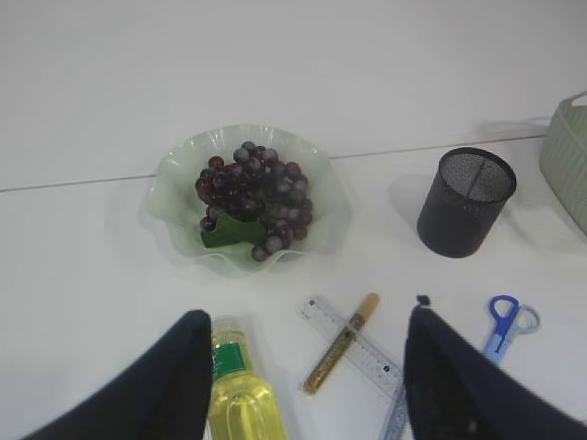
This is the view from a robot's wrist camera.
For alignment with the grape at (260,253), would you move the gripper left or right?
Left, that's it.
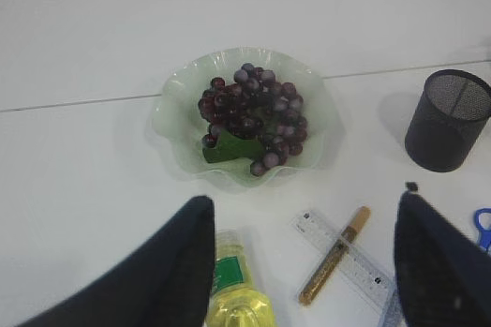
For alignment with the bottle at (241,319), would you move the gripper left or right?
Left, that's it.
